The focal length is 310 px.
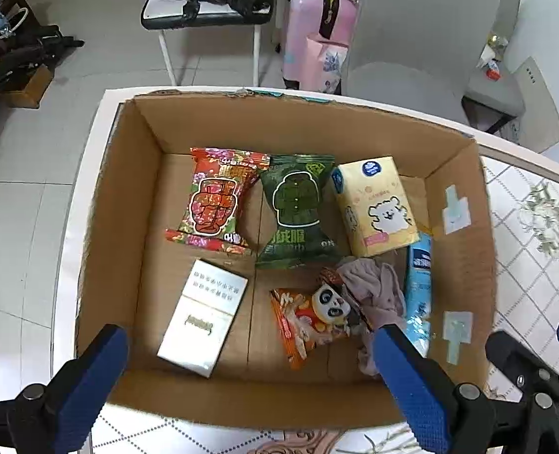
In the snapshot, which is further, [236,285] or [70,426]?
[236,285]

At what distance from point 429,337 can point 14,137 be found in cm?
178.0

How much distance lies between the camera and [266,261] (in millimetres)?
285

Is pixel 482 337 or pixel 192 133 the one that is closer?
pixel 482 337

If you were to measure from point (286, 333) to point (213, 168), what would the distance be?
18.0cm

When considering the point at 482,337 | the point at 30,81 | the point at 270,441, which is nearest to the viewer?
the point at 482,337

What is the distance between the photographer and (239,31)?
4.238 ft

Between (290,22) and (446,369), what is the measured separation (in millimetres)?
1001

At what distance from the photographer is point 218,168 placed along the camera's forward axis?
300mm

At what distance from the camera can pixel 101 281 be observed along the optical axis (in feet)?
0.702

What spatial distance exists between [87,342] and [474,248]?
34.7cm

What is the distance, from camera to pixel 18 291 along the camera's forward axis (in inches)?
35.83

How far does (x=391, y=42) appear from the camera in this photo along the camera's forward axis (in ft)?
2.245

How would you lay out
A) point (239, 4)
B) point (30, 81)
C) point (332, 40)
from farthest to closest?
point (30, 81) → point (332, 40) → point (239, 4)

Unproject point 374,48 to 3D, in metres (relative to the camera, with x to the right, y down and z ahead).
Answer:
(0.270, -0.485, 0.708)

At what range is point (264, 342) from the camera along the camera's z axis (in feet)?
0.956

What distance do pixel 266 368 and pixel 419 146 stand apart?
27.4 centimetres

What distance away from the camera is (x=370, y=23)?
24.87 inches

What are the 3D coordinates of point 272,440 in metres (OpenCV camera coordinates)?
(-0.003, 0.231, 0.274)

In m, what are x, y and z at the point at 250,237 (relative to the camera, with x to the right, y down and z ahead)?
(-0.030, 0.011, 0.316)

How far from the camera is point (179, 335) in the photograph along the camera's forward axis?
268 millimetres

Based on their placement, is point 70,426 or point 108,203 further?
point 108,203

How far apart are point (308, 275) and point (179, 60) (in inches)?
51.80
